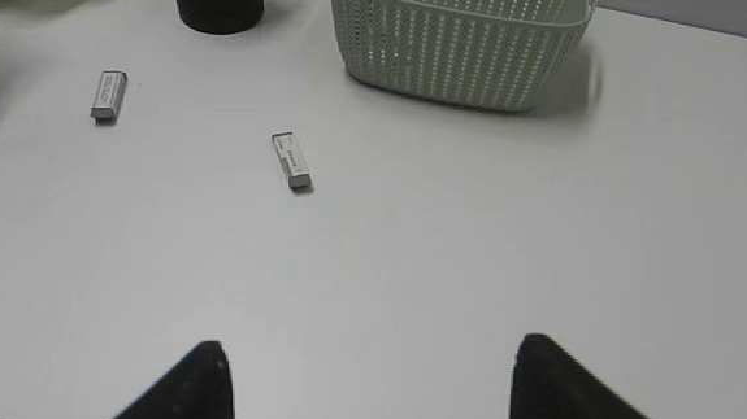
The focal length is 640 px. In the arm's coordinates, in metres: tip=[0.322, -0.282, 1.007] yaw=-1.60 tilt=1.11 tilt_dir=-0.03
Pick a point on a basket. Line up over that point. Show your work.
Basket: pixel (463, 36)
Spot straight below the gripper: below the picture
Gap right in the picture ≈ 0.071 m
Gap up in the picture ≈ 0.366 m
Picture right, in the arm's axes = (cos(yaw), sin(yaw)) = (cos(-1.60), sin(-1.60)) = (-0.029, -1.000)
Picture up, in the arm's axes = (-sin(yaw), cos(yaw)) = (1.000, -0.029)
Move = gap right × picture right + gap up × picture up = 0.071 × (-0.029, -1.000) + 0.366 × (1.000, -0.029) = (0.364, -0.082) m
Target = tip + move = (0.322, -0.282) + (0.364, -0.082) = (0.686, -0.364) m
Length of the move = √(0.364² + (-0.082)²) = 0.373 m
Lined up to begin with (within 0.02 m)? 0.373 ≥ 0.02, so no
